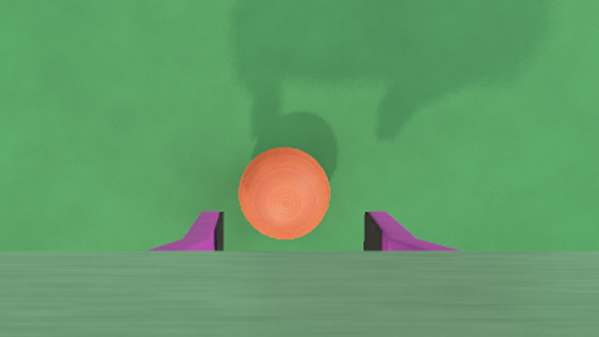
1. whats the distance gripper tips -> the ball at (284,193)
(in inches)
0.7 inches
2. Lateral offset, tool tip to the spot at (125,61)?
Options: left 2.7 inches | right 2.7 inches
left 2.7 inches
3. fingertips to the spot at (208,127), forward component along the approach axis only?
Options: 1.5 inches | 2.1 inches
2.1 inches
